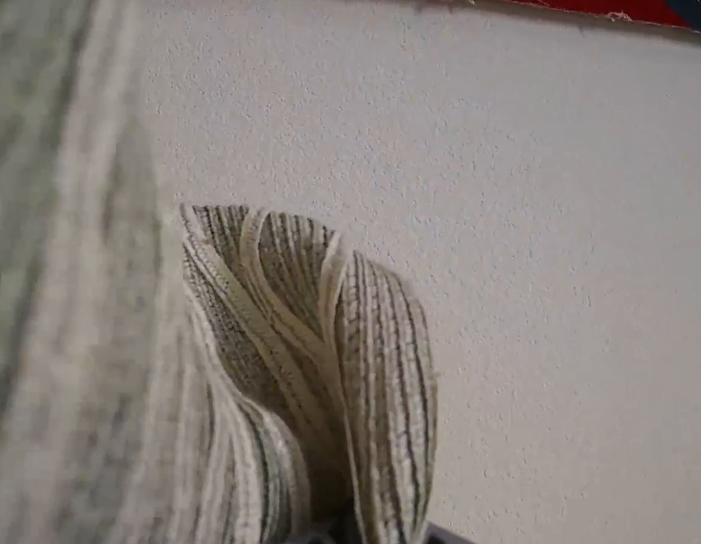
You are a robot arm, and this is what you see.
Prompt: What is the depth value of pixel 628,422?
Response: About 418 mm.

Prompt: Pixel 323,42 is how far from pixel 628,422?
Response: Somewhere around 365 mm.

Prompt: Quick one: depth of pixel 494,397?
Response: Roughly 399 mm from the viewpoint.

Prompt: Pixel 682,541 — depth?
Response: Close to 402 mm.

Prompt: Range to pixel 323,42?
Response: The camera is 441 mm from pixel 323,42.

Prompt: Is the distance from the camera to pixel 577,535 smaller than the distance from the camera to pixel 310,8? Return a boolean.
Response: true

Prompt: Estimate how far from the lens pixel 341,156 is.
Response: Depth: 420 mm.

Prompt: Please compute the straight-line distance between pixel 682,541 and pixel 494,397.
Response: I'd say 200 mm.

